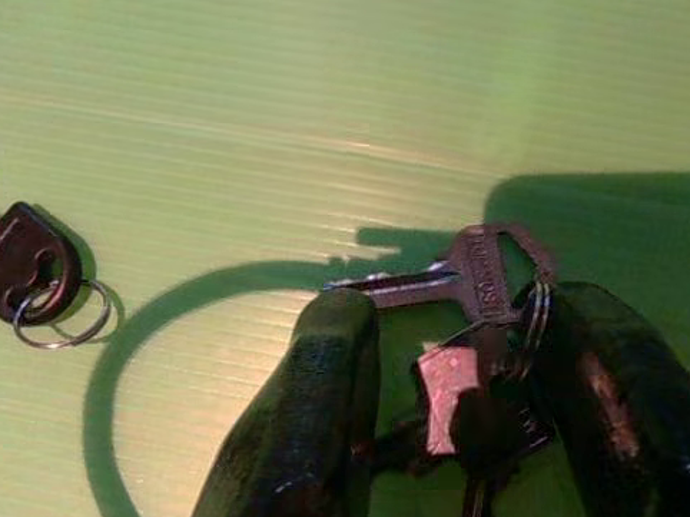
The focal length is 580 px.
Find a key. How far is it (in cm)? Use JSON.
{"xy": [19, 248], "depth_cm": 11.8}
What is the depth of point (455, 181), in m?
0.12
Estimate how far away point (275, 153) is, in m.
0.12
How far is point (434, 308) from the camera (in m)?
0.11
